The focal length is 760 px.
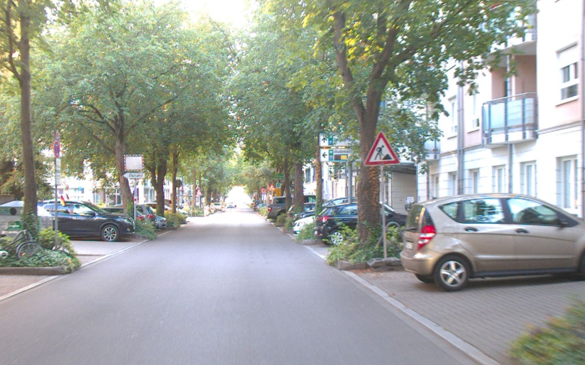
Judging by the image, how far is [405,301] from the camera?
12.3 meters

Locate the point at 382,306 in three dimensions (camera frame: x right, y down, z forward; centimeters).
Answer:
(140, 184, 1181)

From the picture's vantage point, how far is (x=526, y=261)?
13268 millimetres

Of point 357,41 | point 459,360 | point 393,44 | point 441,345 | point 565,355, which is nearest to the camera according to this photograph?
point 565,355

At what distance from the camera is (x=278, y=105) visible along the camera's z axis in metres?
29.4

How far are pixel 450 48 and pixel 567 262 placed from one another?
323 inches

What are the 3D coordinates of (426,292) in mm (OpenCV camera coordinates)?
(2331, 1822, 13264)

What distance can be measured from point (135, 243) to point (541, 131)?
16181mm

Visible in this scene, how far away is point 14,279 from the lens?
16.5m

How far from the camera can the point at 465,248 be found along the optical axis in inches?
518

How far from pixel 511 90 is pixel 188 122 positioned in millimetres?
21822

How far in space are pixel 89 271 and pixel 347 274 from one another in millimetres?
6359

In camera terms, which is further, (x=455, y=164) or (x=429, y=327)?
(x=455, y=164)

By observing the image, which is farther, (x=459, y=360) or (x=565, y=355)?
(x=459, y=360)

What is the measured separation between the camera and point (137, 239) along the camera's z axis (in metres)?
33.7

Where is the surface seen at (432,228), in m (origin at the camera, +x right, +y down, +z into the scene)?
(2.41, 0.76, 13.17)

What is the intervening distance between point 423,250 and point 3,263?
32.9ft

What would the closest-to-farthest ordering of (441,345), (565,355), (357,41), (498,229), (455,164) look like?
(565,355), (441,345), (498,229), (357,41), (455,164)

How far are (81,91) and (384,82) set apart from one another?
16.2 metres

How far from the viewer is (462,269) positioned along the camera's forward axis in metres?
13.2

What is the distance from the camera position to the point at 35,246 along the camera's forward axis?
59.0 feet

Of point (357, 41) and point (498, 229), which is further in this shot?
point (357, 41)

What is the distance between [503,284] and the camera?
13.6 m
